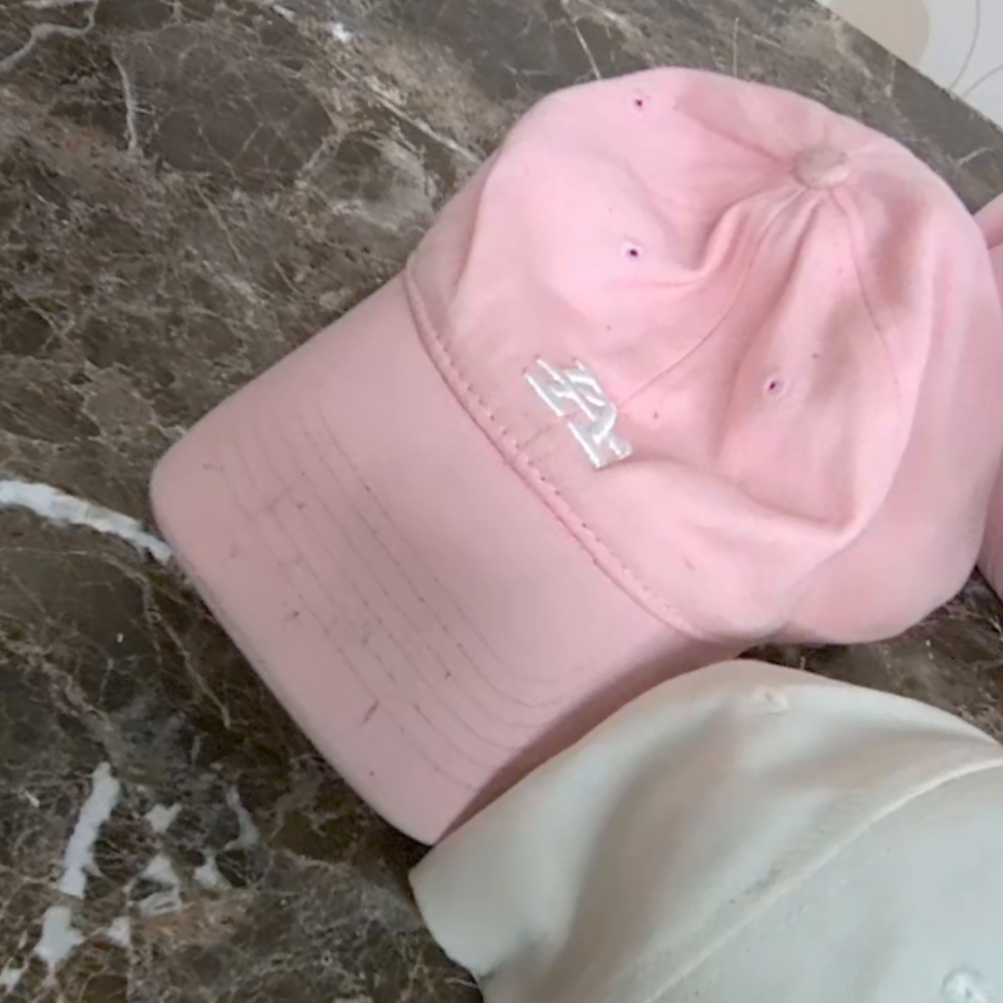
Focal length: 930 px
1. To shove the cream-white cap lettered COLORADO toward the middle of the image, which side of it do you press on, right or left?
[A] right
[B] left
A
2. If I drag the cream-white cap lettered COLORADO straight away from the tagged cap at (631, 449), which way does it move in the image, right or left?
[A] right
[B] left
A
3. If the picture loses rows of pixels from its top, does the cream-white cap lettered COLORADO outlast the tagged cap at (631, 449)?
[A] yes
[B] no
A
